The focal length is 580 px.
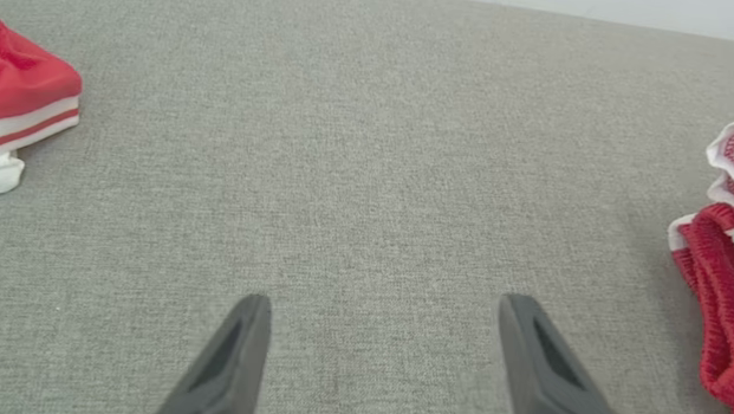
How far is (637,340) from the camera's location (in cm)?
23.2

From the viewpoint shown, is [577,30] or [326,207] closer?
[326,207]

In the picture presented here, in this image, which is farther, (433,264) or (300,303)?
(433,264)

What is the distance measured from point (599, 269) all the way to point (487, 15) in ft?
0.79

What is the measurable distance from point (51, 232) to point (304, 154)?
11.0 cm

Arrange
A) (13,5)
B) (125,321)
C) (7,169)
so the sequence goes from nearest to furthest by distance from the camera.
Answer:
(125,321)
(7,169)
(13,5)

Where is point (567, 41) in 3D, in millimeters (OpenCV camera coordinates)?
(140, -115, 410)

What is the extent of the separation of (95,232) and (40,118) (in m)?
0.06

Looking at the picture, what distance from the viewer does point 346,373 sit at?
204 mm

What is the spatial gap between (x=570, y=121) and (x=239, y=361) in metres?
0.28

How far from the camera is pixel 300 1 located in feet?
1.29

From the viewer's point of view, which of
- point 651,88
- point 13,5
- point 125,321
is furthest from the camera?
point 651,88

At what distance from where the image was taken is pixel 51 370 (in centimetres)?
18.9

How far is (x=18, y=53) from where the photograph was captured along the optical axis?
24.6 centimetres

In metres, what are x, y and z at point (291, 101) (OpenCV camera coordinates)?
(-0.038, -0.053, 0.300)

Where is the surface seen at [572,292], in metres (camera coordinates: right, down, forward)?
(0.087, 0.036, 0.241)

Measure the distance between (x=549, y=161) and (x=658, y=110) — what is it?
0.359 feet

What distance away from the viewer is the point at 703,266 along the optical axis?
0.759ft

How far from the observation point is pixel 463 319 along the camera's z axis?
0.22 meters

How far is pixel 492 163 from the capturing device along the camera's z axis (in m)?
0.29

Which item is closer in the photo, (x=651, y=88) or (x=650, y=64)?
(x=651, y=88)

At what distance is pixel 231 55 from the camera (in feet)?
1.06

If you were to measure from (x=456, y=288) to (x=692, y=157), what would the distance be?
0.589 feet
